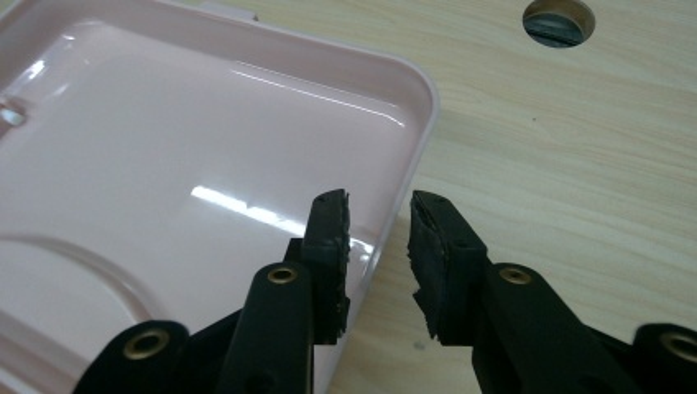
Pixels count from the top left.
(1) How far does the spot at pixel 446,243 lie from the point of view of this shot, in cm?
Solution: ~7.8 centimetres
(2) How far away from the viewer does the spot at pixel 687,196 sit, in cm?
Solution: ~21.3 centimetres
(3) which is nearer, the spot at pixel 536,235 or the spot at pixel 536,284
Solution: The spot at pixel 536,284
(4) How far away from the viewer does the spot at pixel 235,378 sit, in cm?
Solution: ~4.8 centimetres
